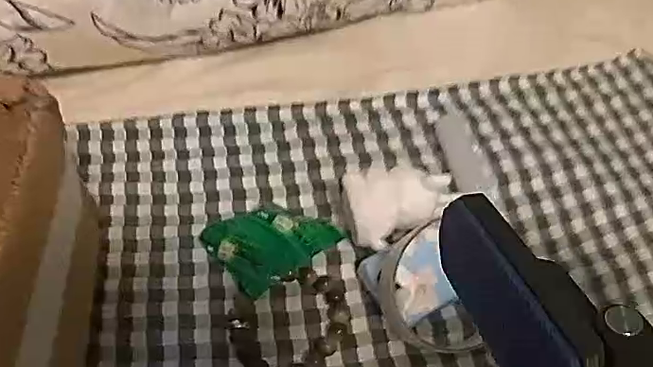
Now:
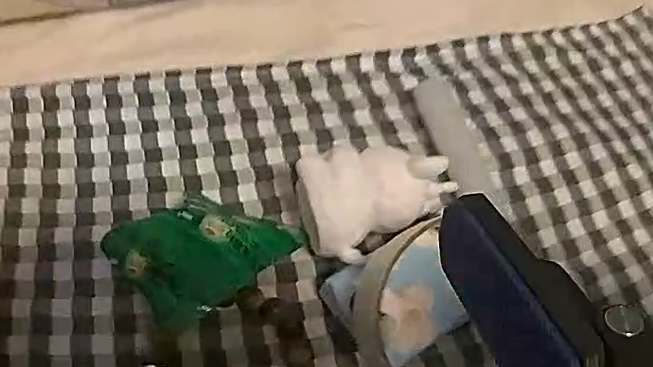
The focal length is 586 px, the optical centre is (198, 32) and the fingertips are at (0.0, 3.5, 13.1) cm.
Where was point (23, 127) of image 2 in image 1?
[134, 151]
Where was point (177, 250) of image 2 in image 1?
[256, 239]
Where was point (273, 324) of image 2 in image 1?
[323, 294]
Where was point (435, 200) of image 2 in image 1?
[444, 206]
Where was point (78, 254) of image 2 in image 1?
[181, 245]
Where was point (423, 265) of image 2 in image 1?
[430, 251]
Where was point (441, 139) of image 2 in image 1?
[453, 161]
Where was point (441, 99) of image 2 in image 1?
[456, 130]
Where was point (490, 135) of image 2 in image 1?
[493, 159]
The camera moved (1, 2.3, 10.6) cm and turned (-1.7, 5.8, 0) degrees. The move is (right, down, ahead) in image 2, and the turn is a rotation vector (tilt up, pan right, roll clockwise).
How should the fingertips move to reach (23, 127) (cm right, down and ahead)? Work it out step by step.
Match in image 1: (134, 151)
Lens distortion: too large to triangulate
Estimated depth ≈ 33.3 cm
Right of the camera ≈ -10.4 cm
Down from the camera ≈ 5.6 cm
From the fingertips = (right, down, depth) − fingertips = (-10.4, 5.6, 33.3) − (0.0, 3.5, 13.1) = (-10.4, 2.1, 20.2) cm
Would closing now pinch that exact spot? no
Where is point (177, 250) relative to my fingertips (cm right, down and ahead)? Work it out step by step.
Match in image 1: (256, 239)
Lens distortion: too large to triangulate
Estimated depth ≈ 23.2 cm
Right of the camera ≈ -0.9 cm
Down from the camera ≈ 9.1 cm
From the fingertips = (right, down, depth) − fingertips = (-0.9, 9.1, 23.2) − (0.0, 3.5, 13.1) = (-0.9, 5.6, 10.1) cm
Would closing now pinch that exact spot? no
